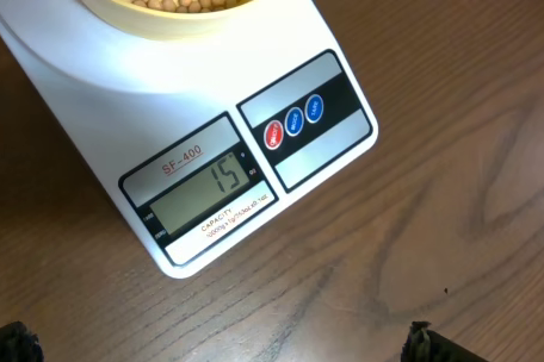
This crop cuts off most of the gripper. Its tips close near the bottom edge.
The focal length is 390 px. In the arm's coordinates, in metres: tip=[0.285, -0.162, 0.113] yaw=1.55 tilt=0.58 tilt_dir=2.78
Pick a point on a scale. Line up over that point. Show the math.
Scale: pixel (214, 120)
Going straight down, the gripper lands at: (174, 294)
Offset right in the picture ≈ 0.016 m
Offset up in the picture ≈ 0.091 m
Picture right, in the arm's axes = (cos(yaw), sin(yaw)) = (cos(1.55), sin(1.55)) = (0.021, 1.000)
Picture up, in the arm's axes = (-sin(yaw), cos(yaw)) = (-1.000, 0.021)
Move = offset right * picture right + offset up * picture up = 0.016 * (0.021, 1.000) + 0.091 * (-1.000, 0.021) = (-0.091, 0.018) m
Target = tip + move = (0.285, -0.162) + (-0.091, 0.018) = (0.194, -0.144) m
Length of the move = sqrt((-0.091)^2 + 0.018^2) = 0.093 m
Lined up before moving (within 0.02 m)? 0.093 >= 0.02, so no
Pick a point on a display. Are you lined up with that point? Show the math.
Display: pixel (218, 179)
Going straight down, the gripper lands at: (174, 294)
Offset right in the picture ≈ 0.021 m
Offset up in the picture ≈ 0.061 m
Picture right, in the arm's axes = (cos(yaw), sin(yaw)) = (cos(1.55), sin(1.55)) = (0.021, 1.000)
Picture up, in the arm's axes = (-sin(yaw), cos(yaw)) = (-1.000, 0.021)
Move = offset right * picture right + offset up * picture up = 0.021 * (0.021, 1.000) + 0.061 * (-1.000, 0.021) = (-0.061, 0.022) m
Target = tip + move = (0.285, -0.162) + (-0.061, 0.022) = (0.224, -0.140) m
Length of the move = sqrt((-0.061)^2 + 0.022^2) = 0.065 m
Lined up (within 0.02 m)? 0.065 >= 0.02, so no
